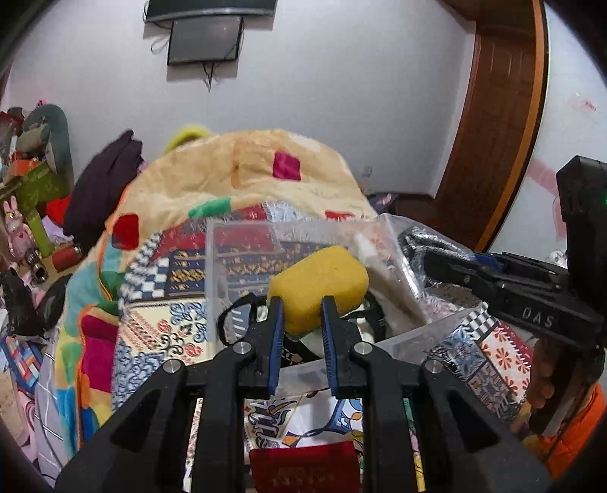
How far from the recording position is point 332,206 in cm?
60.1

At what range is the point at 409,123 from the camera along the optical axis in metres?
1.559

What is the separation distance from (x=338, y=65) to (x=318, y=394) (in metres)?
1.612

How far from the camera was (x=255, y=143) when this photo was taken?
61.7 centimetres

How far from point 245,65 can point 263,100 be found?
0.835 ft

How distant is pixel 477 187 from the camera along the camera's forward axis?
1.554 meters

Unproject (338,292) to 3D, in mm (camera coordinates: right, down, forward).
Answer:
(19, 26, 126)

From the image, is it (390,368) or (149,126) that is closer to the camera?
(390,368)

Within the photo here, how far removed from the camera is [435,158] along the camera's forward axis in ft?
6.106

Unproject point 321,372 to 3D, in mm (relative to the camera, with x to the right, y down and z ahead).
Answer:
(11, 79, 129)

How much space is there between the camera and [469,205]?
1662mm

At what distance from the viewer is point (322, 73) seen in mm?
1164

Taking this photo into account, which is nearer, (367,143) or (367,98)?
(367,98)

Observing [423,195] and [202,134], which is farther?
[423,195]

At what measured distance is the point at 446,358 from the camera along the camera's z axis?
21.0 cm

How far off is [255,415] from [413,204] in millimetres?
2228

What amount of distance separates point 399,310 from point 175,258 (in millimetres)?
273

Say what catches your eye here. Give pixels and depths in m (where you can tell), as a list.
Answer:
- patchwork quilt (159,303): 0.210 m
- clear plastic bin (243,235)
- yellow sponge (319,286): 0.123 m
